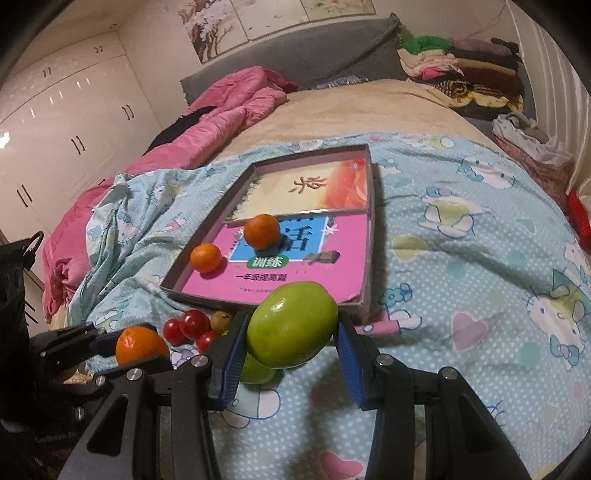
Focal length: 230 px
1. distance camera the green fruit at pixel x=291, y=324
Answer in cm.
Looks like 9.8 cm.
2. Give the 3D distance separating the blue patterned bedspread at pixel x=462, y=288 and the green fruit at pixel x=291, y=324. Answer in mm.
Close to 162 mm.
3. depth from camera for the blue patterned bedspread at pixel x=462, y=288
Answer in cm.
Its depth is about 15.8 cm.
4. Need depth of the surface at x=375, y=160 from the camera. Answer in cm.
34.3 cm from the camera.
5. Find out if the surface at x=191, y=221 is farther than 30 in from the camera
no
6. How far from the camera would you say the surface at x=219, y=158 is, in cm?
It's roughly 64.0 cm from the lens.
